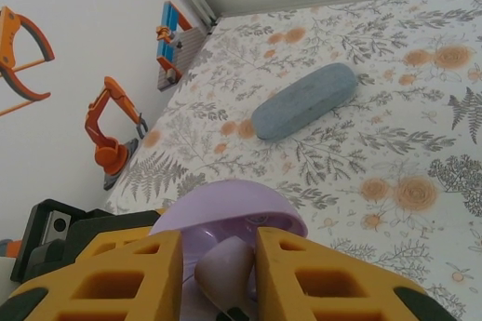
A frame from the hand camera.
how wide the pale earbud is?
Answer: 0.013 meters
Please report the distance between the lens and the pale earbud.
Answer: 0.091 meters
